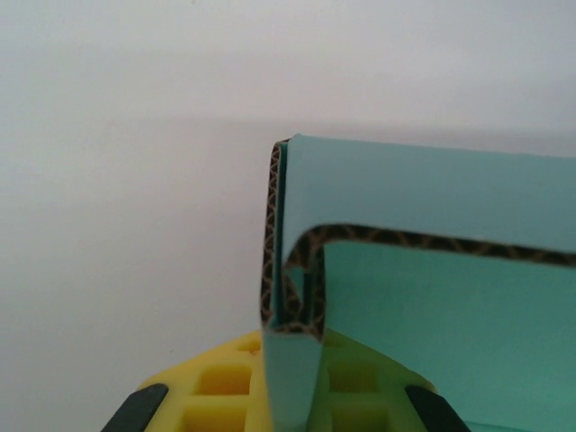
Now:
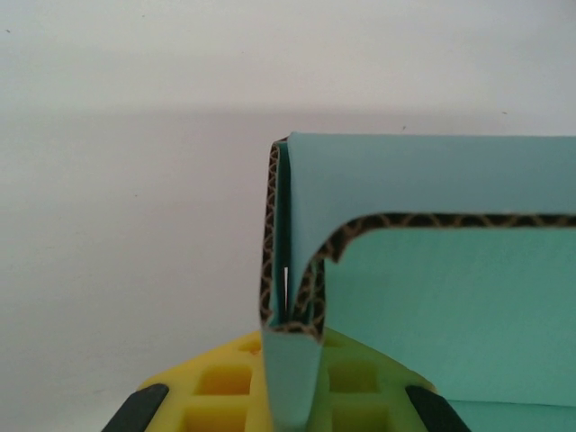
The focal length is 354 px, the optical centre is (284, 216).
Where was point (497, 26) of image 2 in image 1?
out of view
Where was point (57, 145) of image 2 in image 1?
[229, 101]
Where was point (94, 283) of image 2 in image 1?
[260, 228]
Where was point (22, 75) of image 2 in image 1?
[202, 39]
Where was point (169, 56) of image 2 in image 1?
[328, 19]
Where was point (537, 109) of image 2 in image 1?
out of view
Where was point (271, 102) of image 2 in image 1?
[431, 63]
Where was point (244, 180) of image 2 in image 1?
[403, 142]
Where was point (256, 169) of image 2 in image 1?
[415, 132]
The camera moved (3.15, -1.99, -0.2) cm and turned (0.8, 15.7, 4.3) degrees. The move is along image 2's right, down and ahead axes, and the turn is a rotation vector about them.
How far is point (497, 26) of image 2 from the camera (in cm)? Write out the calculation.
Match in image 1: out of view, so can't triangulate
Depth ~ 40.4 cm
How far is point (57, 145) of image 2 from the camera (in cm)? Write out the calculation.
Match in image 1: (229, 101)
Lens distortion: small
Without the rotation = (229, 101) rotated by (-0.8, -15.7, -4.3) degrees = (114, 105)
Parallax in x = 114 - 57 = 57 px
Pixels from centre = 114 - 284 = -170 px
Depth = (focal length * move right - pixels from centre * move ahead) / parallax = (354 * 3.15 - (-170) * (-0.2)) / 57 = (1115.1 - 34) / 57 = 1081.1 / 57 = 19.0 cm
